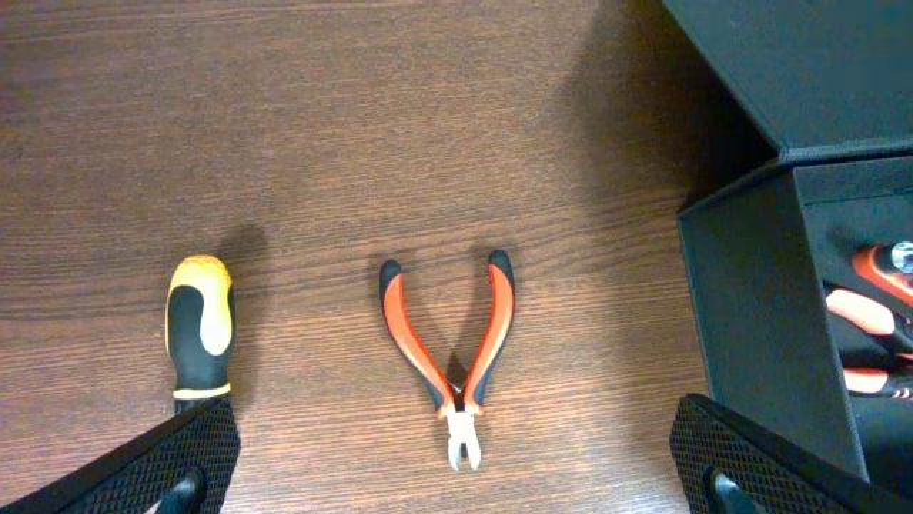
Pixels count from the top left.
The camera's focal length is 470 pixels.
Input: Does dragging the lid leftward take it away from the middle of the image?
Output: no
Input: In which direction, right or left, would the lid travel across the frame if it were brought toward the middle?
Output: left
